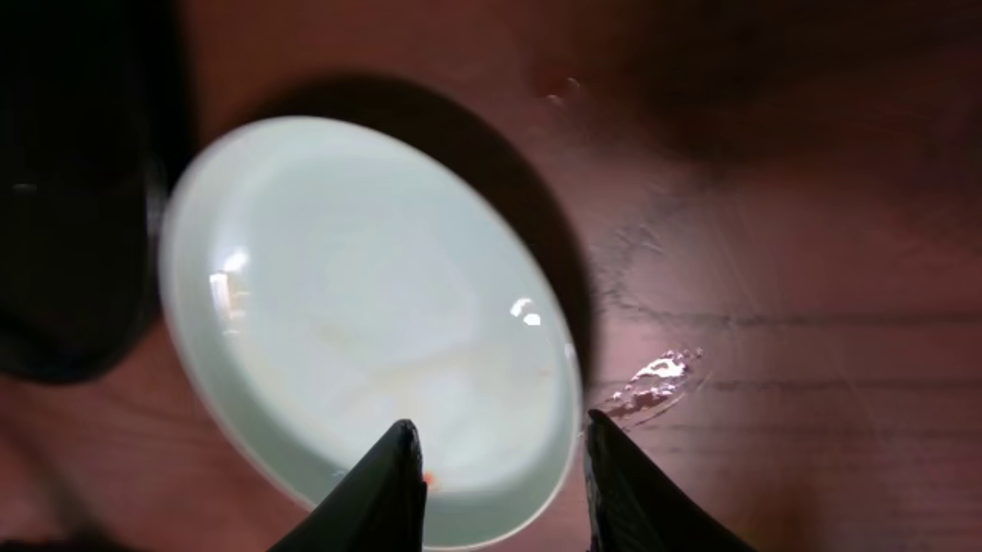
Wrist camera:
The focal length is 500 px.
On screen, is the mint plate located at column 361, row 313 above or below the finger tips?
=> Above
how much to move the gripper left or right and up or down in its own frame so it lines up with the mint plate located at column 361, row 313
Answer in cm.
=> Left by 5.0 cm, then down by 2.5 cm
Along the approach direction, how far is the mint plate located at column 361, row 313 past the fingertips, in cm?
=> 10.1 cm
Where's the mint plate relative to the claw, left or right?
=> Left
